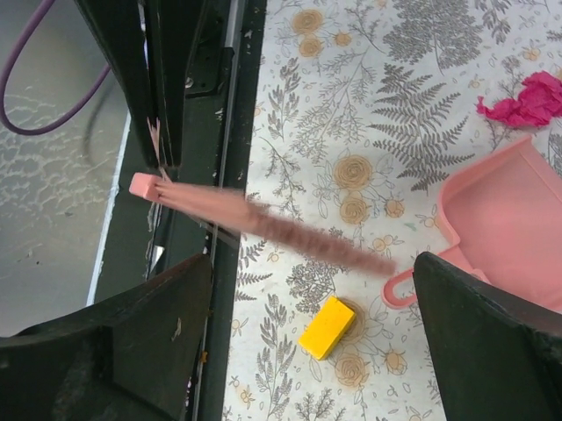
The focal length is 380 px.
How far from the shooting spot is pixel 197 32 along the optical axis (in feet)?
0.373

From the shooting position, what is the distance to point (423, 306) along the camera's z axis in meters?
0.133

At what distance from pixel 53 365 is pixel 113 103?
501 millimetres

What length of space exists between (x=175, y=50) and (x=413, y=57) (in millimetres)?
368

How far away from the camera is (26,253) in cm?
45.9

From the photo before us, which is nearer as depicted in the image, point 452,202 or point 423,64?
point 452,202

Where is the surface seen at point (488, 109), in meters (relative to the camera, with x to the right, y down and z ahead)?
(0.202, -0.099, 0.353)

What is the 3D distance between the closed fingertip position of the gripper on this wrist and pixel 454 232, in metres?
0.203

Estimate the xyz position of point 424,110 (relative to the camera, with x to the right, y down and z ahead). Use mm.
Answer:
(151, -106, 387)

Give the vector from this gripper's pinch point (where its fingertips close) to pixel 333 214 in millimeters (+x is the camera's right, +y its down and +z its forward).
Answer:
(40, -16, 228)

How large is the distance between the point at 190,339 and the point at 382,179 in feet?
0.954

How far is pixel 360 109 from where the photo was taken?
0.408 m

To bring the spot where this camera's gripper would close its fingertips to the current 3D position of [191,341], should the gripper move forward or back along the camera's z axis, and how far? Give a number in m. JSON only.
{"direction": "back", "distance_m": 0.020}

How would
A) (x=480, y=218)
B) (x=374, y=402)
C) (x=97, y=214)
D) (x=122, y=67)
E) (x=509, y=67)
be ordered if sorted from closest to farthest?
(x=122, y=67), (x=374, y=402), (x=480, y=218), (x=509, y=67), (x=97, y=214)

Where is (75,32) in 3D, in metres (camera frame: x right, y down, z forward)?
(-0.294, -0.256, 0.573)

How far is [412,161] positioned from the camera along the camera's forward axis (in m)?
0.372

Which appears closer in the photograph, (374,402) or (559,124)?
(374,402)

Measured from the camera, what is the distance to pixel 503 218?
0.328 metres

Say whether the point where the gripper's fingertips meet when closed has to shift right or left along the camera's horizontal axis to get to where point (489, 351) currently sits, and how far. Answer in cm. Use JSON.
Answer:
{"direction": "right", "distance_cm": 3.4}

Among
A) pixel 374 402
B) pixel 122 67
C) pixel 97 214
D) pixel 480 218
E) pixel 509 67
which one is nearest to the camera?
pixel 122 67

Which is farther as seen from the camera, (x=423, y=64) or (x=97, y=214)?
(x=97, y=214)

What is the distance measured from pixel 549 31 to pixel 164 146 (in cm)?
43.9

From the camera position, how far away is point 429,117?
0.382 m

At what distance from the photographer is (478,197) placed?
34.1 cm

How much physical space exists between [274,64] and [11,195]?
362 millimetres

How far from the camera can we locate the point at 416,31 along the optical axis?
42.3cm

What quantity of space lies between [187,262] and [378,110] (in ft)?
1.076
